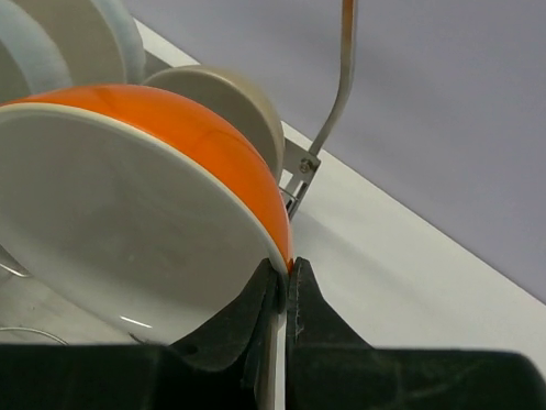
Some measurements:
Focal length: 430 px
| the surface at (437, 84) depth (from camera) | 47 cm. |
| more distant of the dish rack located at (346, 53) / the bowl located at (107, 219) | The dish rack. |
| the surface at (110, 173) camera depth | 17 cm. |
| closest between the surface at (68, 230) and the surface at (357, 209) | The surface at (68, 230). |
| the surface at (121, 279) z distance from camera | 19 cm. |
